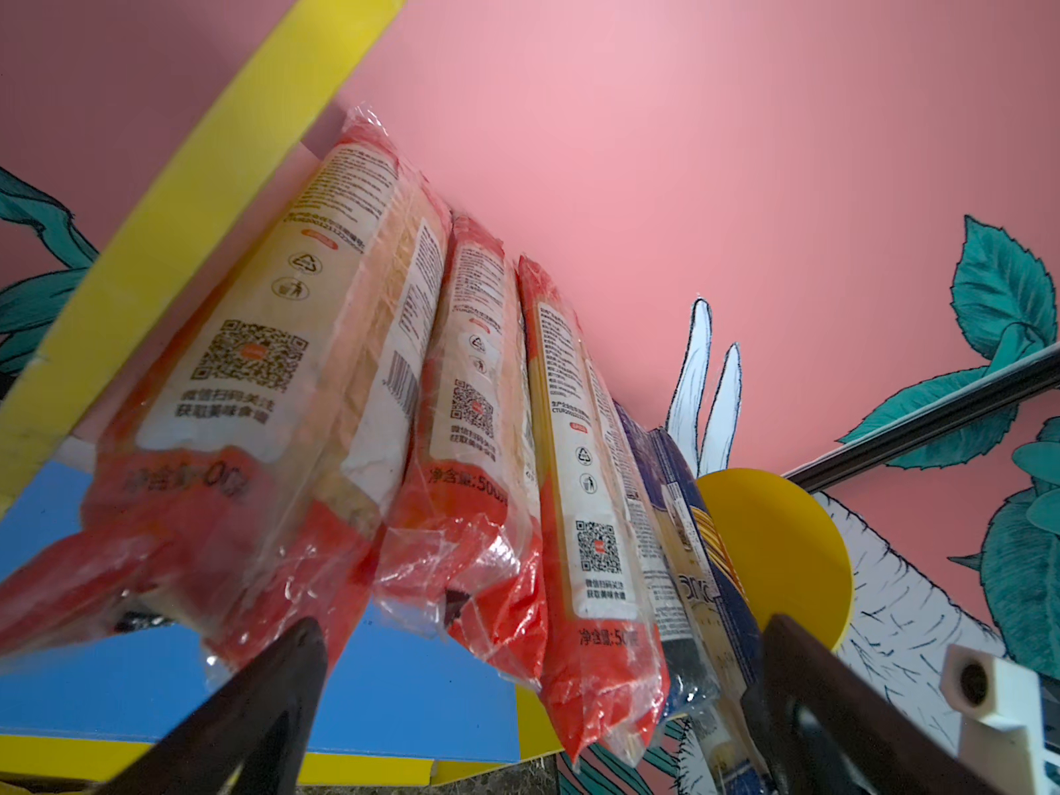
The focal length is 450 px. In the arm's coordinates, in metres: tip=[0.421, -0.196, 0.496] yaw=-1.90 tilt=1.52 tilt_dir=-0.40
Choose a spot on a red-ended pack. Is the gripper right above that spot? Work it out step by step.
Red-ended pack: at (460, 553)
Where the gripper would land: (408, 699)
Gap right in the picture ≈ 0.005 m
Gap up in the picture ≈ 0.042 m
Picture right, in the arm's axes = (cos(yaw), sin(yaw)) = (cos(-1.90), sin(-1.90)) = (-0.323, -0.946)
Picture up, in the arm's axes = (-sin(yaw), cos(yaw)) = (0.946, -0.323)
Move = gap right · picture right + gap up · picture up = 0.005 · (-0.323, -0.946) + 0.042 · (0.946, -0.323) = (0.038, -0.018) m
Goal = tip + move = (0.421, -0.196) + (0.038, -0.018) = (0.459, -0.214) m
Length of the move = √(0.038² + (-0.018)²) = 0.042 m
Lined up (within 0.02 m)? 0.042 ≥ 0.02, so no
